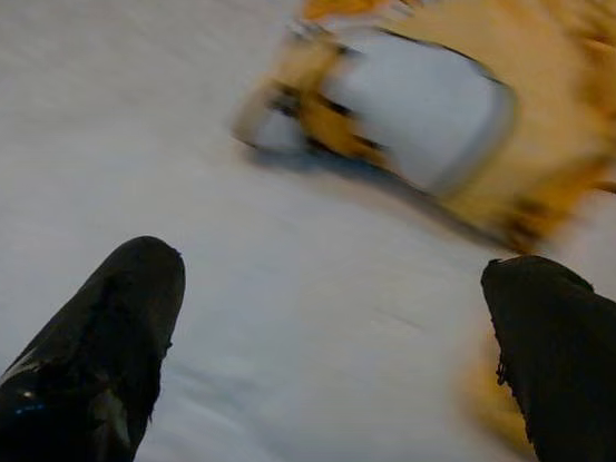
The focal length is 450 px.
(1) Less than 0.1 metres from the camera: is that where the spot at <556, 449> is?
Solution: Yep.
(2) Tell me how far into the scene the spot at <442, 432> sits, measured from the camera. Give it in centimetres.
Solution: The spot at <442, 432> sits about 20.0 centimetres away.
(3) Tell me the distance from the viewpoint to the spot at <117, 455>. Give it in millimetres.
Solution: 65 millimetres, roughly.
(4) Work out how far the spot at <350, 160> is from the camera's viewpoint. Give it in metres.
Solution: Roughly 0.311 metres.
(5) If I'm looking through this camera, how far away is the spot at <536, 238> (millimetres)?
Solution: About 237 millimetres.
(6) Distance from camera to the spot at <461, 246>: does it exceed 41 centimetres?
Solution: Nope.
